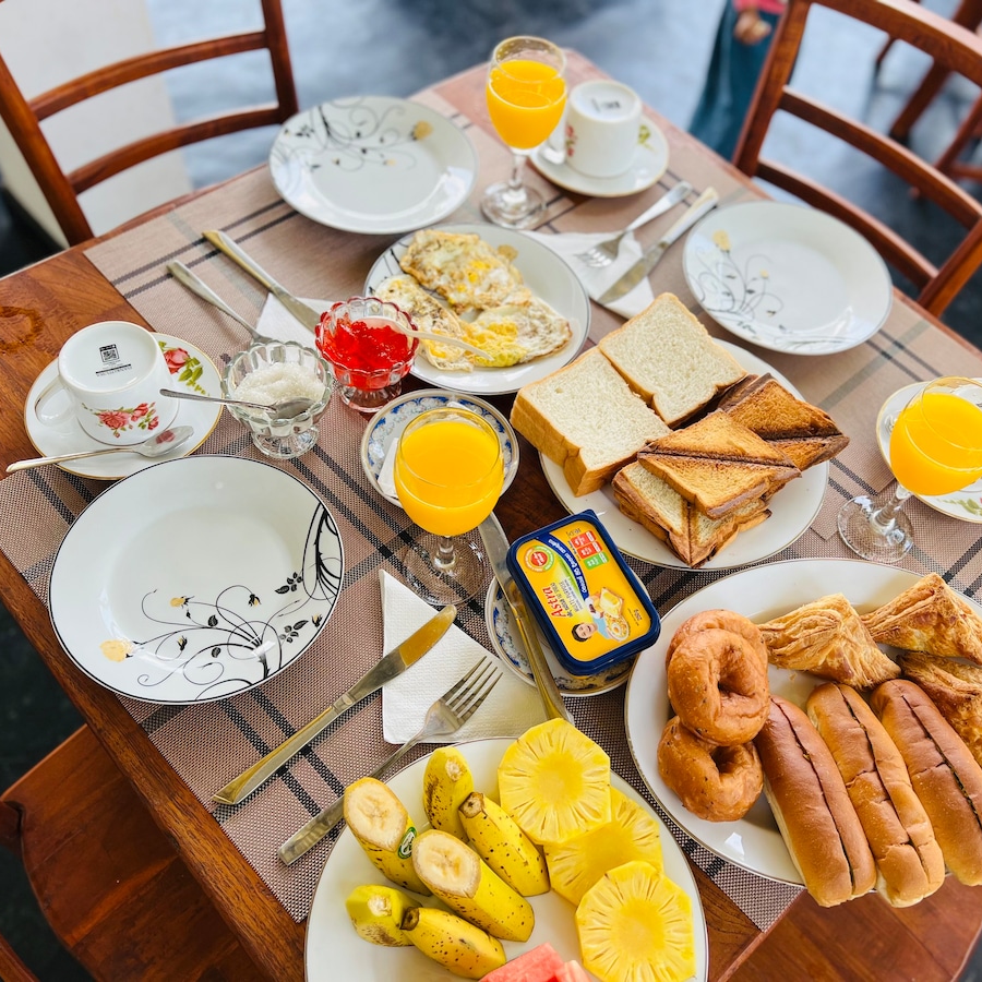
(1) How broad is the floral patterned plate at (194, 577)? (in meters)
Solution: 0.196
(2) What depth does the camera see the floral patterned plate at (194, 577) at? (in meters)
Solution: 0.808
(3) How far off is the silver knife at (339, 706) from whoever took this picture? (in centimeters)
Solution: 77.5
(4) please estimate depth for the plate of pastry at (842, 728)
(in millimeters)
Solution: 763
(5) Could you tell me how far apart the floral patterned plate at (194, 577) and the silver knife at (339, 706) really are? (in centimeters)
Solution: 13.5
